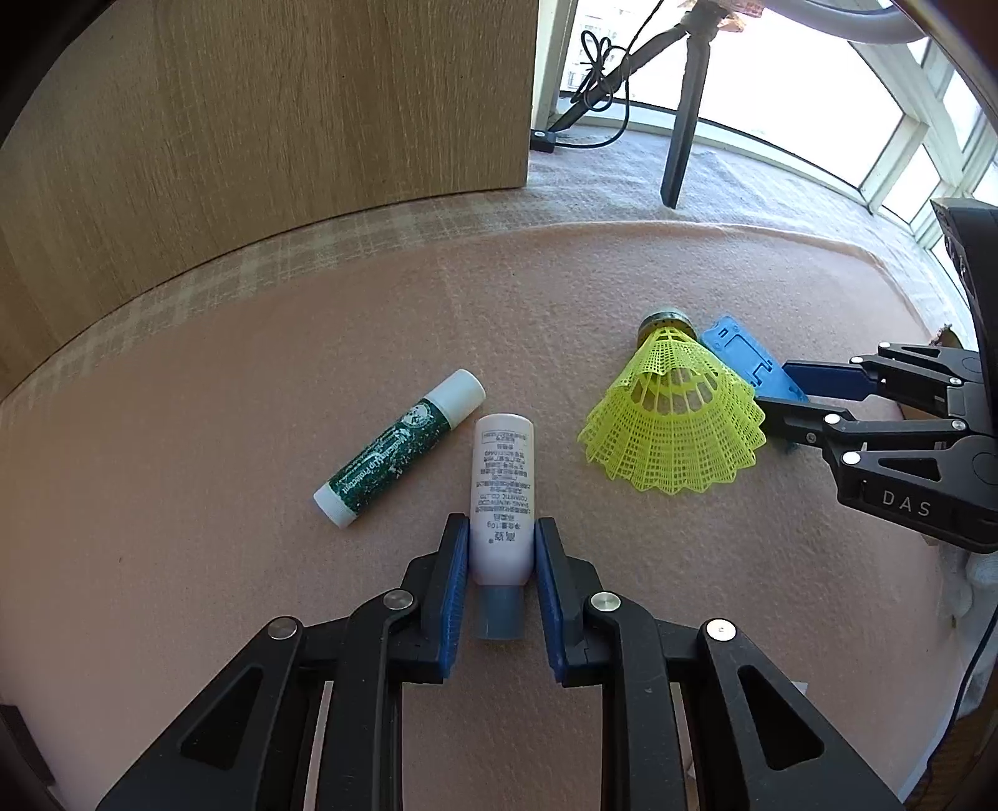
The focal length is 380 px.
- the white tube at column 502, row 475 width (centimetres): 2
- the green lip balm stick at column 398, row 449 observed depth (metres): 0.12
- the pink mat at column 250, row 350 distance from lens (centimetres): 15
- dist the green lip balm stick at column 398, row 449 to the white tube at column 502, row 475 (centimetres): 4
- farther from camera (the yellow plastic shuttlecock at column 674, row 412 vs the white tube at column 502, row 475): yellow plastic shuttlecock
